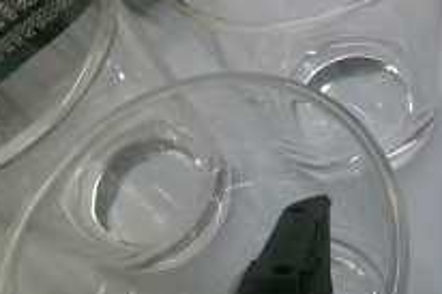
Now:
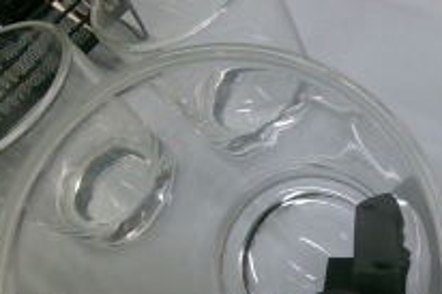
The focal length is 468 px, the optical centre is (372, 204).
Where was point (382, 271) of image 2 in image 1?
on the gripper
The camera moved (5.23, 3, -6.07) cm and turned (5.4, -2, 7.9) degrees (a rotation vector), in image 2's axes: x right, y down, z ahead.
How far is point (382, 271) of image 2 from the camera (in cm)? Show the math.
Same point in image 1: it moves with the camera, so can't triangulate
Depth ≈ 7.8 cm
